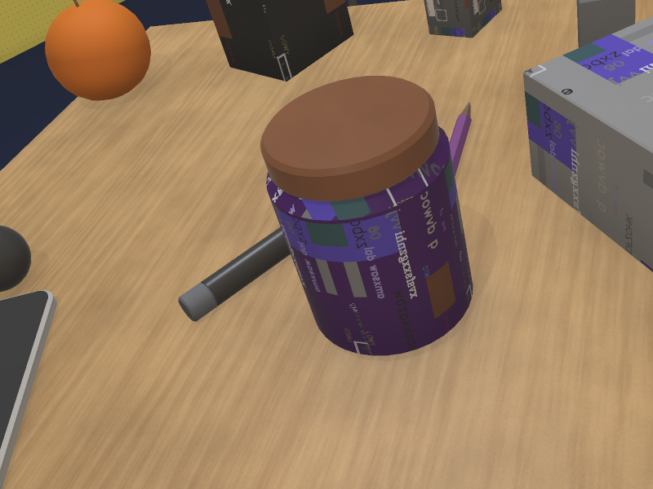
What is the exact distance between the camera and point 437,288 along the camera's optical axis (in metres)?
0.304

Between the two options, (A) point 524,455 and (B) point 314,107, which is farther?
(B) point 314,107

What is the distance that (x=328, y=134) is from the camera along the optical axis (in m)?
0.283

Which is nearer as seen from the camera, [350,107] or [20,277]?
[350,107]

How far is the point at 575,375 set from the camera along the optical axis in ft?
0.970

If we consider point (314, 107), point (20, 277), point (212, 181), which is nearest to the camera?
point (314, 107)

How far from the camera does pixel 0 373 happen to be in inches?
14.60

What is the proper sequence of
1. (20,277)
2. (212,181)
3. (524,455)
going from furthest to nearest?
(212,181) → (20,277) → (524,455)

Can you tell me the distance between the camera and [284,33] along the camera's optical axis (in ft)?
1.778

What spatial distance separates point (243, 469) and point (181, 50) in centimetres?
45.4

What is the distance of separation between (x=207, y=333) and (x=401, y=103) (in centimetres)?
15.6

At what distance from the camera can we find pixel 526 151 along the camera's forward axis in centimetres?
41.8

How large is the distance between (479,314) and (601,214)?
3.01 inches

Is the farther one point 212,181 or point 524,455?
point 212,181

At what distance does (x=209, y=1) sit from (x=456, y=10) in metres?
0.187

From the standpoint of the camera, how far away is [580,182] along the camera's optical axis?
1.154 feet

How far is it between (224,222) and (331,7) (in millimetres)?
223

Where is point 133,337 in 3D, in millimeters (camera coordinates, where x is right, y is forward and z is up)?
(-99, 380, -48)

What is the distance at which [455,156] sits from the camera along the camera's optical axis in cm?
41.7

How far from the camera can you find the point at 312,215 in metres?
0.278

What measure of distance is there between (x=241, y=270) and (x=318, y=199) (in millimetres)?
117

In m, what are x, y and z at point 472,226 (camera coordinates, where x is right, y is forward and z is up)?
(0.075, 0.380, 0.009)

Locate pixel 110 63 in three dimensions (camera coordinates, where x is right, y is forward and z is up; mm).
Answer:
(-167, 568, 140)
